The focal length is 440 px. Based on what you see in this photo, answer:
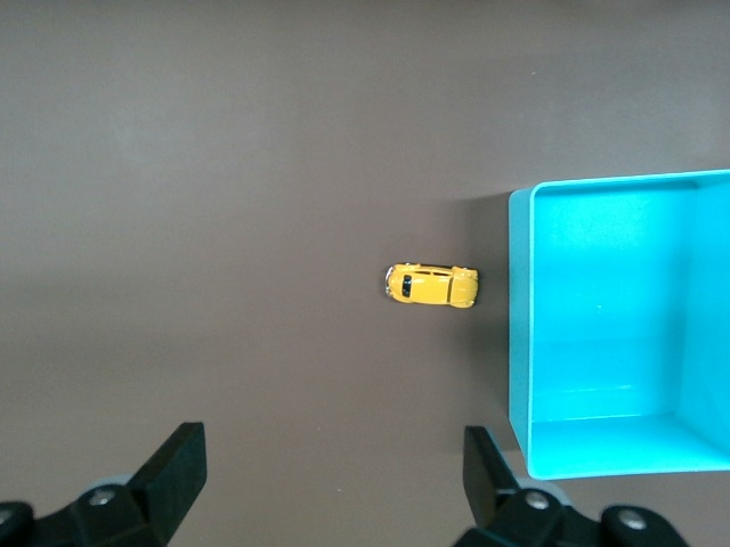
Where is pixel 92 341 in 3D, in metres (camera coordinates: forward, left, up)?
(0.555, 0.348, -0.084)

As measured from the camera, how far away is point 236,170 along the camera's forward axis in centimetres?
51.1

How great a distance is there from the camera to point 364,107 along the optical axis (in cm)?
49.7

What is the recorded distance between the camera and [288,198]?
0.52m

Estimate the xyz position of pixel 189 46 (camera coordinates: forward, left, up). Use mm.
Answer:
(485, 197, 254)

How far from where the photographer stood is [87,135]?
504 millimetres

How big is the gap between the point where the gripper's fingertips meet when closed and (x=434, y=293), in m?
0.36

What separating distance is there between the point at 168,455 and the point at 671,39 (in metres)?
0.61

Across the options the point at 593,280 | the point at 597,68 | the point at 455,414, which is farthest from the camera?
the point at 455,414

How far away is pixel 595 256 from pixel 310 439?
0.43m

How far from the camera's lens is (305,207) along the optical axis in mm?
520

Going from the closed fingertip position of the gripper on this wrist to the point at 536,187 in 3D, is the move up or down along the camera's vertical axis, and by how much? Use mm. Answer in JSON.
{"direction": "up", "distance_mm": 142}

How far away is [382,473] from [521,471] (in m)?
0.19

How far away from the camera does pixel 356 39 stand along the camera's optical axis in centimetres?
48.2

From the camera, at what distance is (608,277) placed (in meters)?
0.53

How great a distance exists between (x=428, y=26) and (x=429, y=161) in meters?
0.14

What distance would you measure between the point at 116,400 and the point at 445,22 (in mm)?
610

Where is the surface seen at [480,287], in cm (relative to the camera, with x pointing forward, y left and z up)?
(53.9, -13.8, -1.5)

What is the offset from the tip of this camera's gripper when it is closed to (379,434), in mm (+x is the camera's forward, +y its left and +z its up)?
(415, -26, -150)

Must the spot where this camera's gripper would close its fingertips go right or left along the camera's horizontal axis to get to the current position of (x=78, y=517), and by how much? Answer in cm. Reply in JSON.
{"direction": "left", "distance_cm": 5.5}

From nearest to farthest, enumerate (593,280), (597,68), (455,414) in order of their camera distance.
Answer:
(597,68) → (593,280) → (455,414)

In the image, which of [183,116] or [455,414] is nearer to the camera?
[183,116]

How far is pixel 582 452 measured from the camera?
502mm

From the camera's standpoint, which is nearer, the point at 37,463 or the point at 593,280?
the point at 593,280

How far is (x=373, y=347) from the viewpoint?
1.820 ft

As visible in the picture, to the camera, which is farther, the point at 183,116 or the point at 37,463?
the point at 37,463

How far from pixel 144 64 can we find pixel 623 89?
53.7 cm
